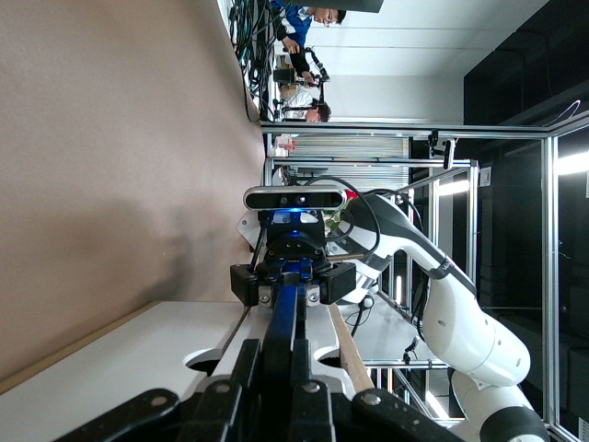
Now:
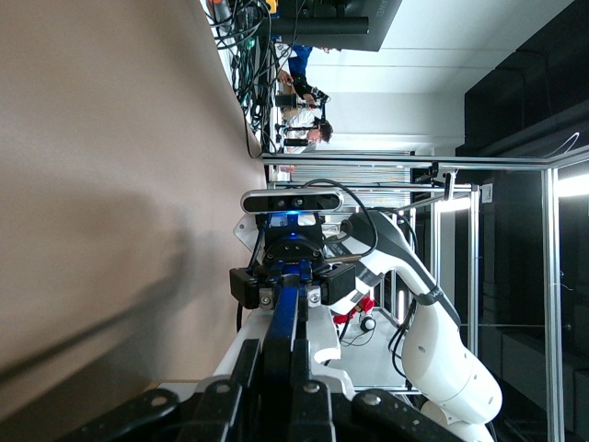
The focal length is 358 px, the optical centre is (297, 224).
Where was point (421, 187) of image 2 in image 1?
[419, 162]
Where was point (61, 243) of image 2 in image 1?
[56, 111]
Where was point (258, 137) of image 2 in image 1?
[256, 103]
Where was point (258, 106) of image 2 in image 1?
[256, 69]
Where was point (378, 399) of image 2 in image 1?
on the gripper
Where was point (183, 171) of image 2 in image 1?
[181, 101]
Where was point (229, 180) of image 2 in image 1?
[228, 133]
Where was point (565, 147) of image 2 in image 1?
[566, 115]
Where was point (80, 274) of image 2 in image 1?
[77, 154]
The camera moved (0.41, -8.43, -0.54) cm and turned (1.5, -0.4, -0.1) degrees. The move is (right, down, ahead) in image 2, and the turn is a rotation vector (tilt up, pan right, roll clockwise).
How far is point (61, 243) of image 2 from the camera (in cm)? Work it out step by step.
In image 1: (56, 111)
Lens distortion: small
Without the rotation = (56, 111) rotated by (-1.5, 0.4, 0.1) degrees = (62, 121)
Shift in y = 121 - 243 = -122 px
Pixels from centre = 121 - 224 = -103 px
Depth = (focal length × move down - pixels from centre × move ahead) / shift = (358 × (-8.43) - (-103) × (-0.54)) / (-122) = (-3017.94 - 55.62) / (-122) = -3073.56 / (-122) = 25.2 cm
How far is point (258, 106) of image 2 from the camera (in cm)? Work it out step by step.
In image 1: (256, 69)
Lens distortion: small
Without the rotation = (256, 69) rotated by (-1.5, 0.4, 0.1) degrees = (259, 80)
Shift in y = 80 - 106 = -26 px
Pixels from centre = 80 - 224 = -144 px
Depth = (focal length × move down - pixels from centre × move ahead) / shift = (358 × (-8.43) - (-144) × (-0.54)) / (-26) = (-3017.94 - 77.76) / (-26) = -3095.7 / (-26) = 119.1 cm
